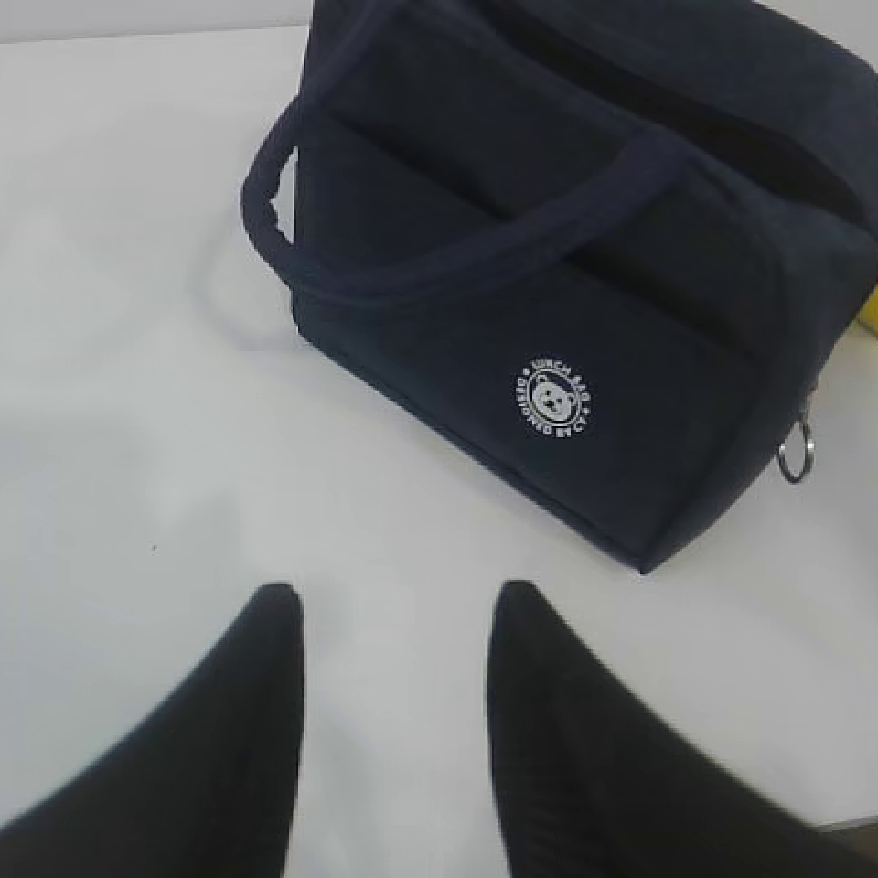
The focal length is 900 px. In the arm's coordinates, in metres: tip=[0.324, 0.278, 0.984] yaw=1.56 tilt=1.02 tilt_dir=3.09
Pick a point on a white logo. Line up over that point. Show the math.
White logo: at (551, 394)
Where the gripper would land: below the picture
Offset right in the picture: about 0.081 m
Offset up in the picture: about 0.194 m
Picture right, in the arm's axes = (cos(yaw), sin(yaw)) = (cos(1.56), sin(1.56)) = (0.011, 1.000)
Picture up, in the arm's axes = (-sin(yaw), cos(yaw)) = (-1.000, 0.011)
Move = offset right * picture right + offset up * picture up = 0.081 * (0.011, 1.000) + 0.194 * (-1.000, 0.011) = (-0.193, 0.083) m
New position = tip + move = (0.324, 0.278) + (-0.193, 0.083) = (0.131, 0.361) m
Distance to move = sqrt((-0.193)^2 + 0.083^2) = 0.210 m
Lined up before the move (within 0.02 m)? 0.210 >= 0.02, so no
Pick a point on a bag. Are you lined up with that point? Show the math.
Bag: at (588, 224)
Where the gripper would land: below the picture
Offset right in the picture: about 0.071 m
Offset up in the picture: about 0.188 m
Picture right, in the arm's axes = (cos(yaw), sin(yaw)) = (cos(1.56), sin(1.56)) = (0.011, 1.000)
Picture up, in the arm's axes = (-sin(yaw), cos(yaw)) = (-1.000, 0.011)
Move = offset right * picture right + offset up * picture up = 0.071 * (0.011, 1.000) + 0.188 * (-1.000, 0.011) = (-0.187, 0.073) m
New position = tip + move = (0.324, 0.278) + (-0.187, 0.073) = (0.137, 0.351) m
Distance to move = sqrt((-0.187)^2 + 0.073^2) = 0.201 m
Lined up (within 0.02 m)? 0.201 >= 0.02, so no
